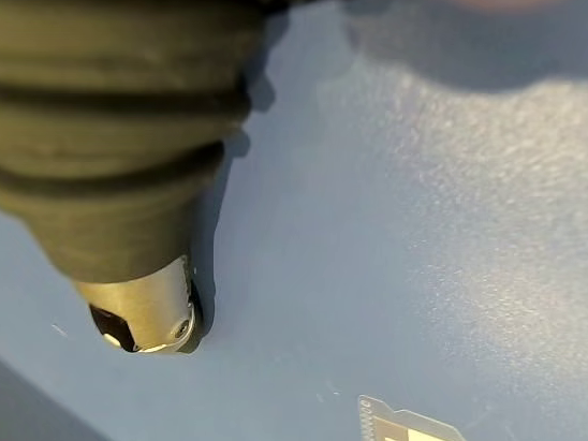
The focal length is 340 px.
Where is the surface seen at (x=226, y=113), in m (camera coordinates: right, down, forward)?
(-0.017, -0.028, 0.087)

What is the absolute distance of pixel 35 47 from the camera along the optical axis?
2.26 inches

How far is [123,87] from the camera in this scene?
67 mm

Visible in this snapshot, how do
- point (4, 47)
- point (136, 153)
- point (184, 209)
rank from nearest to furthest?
1. point (4, 47)
2. point (136, 153)
3. point (184, 209)

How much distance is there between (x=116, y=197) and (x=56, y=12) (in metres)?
0.040

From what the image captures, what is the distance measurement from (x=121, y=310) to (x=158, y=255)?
0.026 m

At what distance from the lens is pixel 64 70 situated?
0.061m

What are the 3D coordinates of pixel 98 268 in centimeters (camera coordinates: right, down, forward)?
(-5.8, 1.4, 9.6)

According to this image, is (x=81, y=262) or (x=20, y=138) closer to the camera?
(x=20, y=138)

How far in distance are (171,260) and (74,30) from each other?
6.9 cm

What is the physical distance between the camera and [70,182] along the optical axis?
0.077m

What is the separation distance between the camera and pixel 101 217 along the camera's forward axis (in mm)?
84

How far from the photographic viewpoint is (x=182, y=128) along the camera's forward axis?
7.9 centimetres

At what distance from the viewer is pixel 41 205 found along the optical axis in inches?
3.07

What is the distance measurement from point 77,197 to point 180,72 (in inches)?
1.54

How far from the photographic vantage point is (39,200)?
0.077 metres

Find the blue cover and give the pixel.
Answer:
[422, 225]

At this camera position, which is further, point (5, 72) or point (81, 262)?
point (81, 262)
